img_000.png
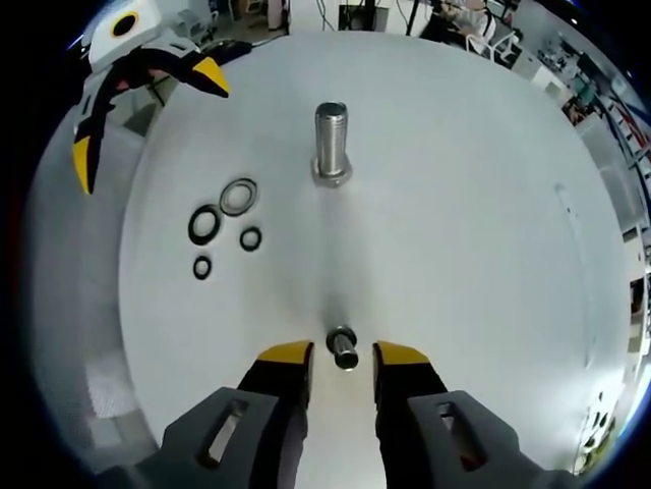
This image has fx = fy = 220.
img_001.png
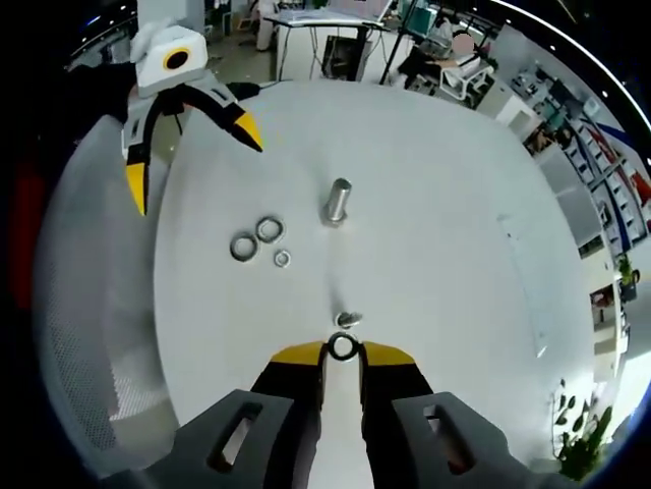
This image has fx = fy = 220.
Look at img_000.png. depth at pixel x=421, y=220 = 15.8 centimeters
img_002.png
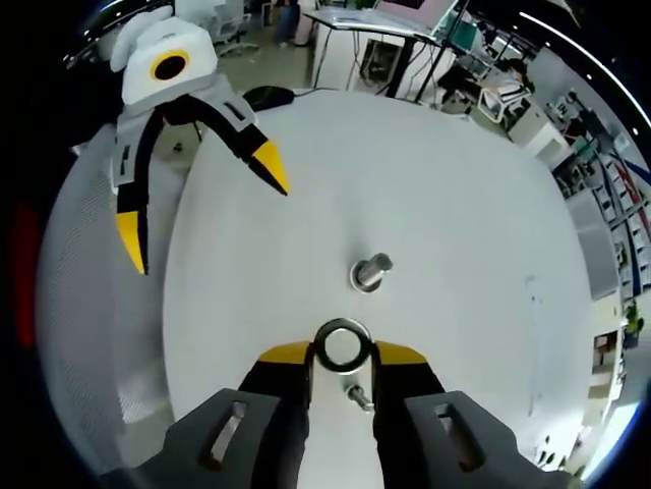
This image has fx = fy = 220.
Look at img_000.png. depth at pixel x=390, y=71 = 22.4 centimeters
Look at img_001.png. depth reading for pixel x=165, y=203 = 23.7 centimeters
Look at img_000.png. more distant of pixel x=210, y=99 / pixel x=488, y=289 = Pixel x=210, y=99
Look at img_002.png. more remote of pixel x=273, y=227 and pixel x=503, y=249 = Pixel x=503, y=249
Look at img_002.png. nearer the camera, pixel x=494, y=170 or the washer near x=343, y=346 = The washer near x=343, y=346
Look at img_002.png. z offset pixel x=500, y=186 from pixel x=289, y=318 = 14.4 centimeters
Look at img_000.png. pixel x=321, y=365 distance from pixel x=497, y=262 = 16.7 centimeters
